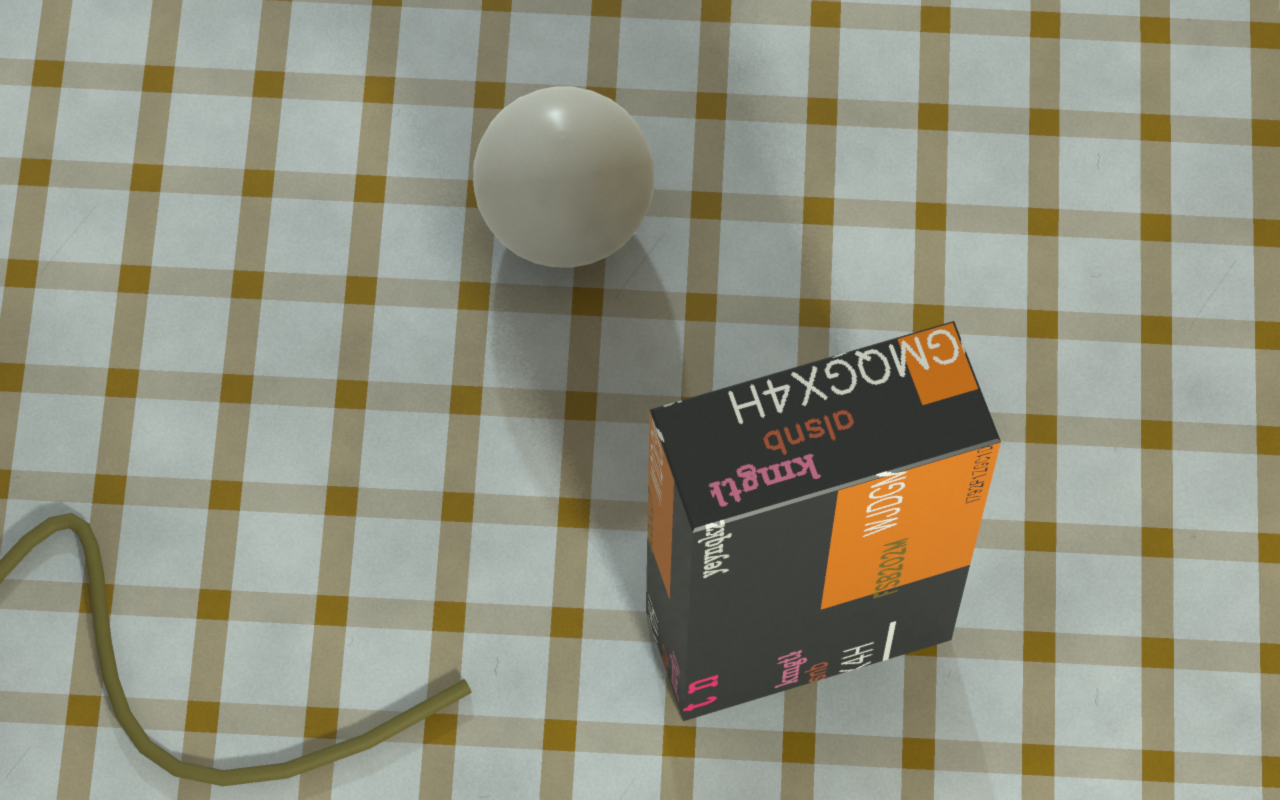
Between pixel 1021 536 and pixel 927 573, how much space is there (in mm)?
87

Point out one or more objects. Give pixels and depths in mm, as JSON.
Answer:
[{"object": "ball", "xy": [563, 177], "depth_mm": 1112}]

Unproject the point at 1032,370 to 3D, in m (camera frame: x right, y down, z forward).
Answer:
(0.124, -0.009, 1.146)

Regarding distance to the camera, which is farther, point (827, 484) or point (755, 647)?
point (755, 647)

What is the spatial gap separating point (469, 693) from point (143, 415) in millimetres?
139

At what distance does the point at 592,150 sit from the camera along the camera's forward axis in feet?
3.66

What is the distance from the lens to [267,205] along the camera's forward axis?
1.17 m

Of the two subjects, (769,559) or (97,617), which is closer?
(769,559)

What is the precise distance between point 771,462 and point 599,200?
0.18 metres

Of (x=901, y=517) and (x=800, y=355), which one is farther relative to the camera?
(x=800, y=355)

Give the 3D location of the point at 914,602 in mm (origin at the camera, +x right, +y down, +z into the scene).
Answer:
(80, 59, 1065)

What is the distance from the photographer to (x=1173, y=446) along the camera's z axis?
1.14 metres

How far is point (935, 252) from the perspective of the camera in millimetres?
1162

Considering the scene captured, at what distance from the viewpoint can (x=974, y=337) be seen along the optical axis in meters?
1.15

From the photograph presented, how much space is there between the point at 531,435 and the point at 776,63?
15.3cm

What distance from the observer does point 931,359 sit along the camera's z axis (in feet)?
3.19

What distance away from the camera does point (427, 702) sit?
3.598 feet

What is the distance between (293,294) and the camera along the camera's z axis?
1.16 metres
